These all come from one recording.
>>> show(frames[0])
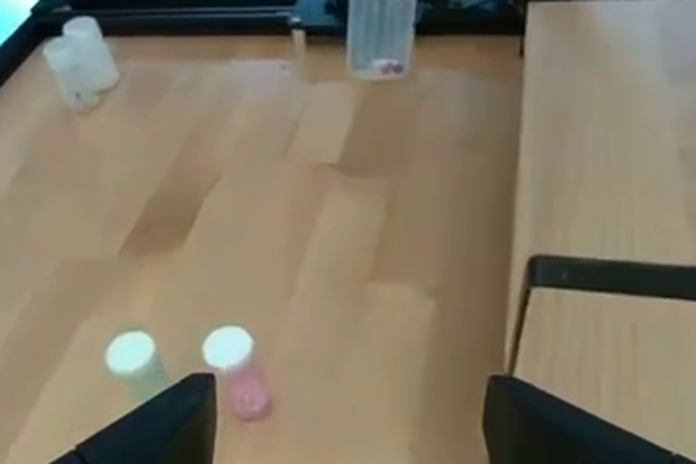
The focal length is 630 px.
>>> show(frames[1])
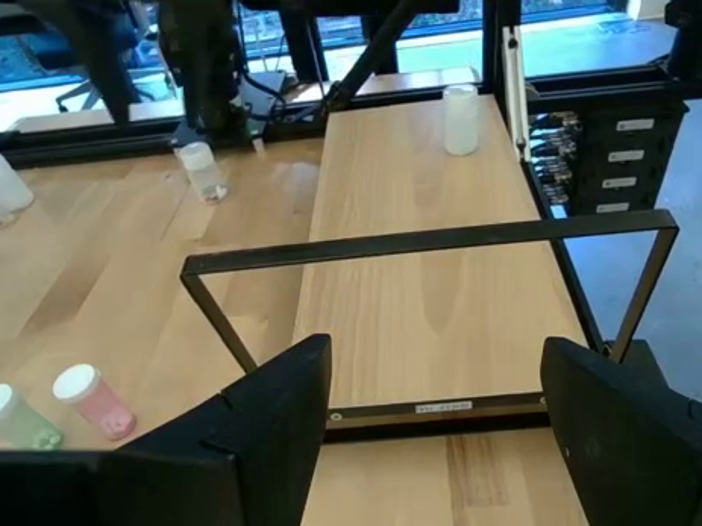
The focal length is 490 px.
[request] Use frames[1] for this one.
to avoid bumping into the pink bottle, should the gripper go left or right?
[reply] Right.
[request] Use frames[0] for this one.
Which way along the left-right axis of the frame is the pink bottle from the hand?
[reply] Left.
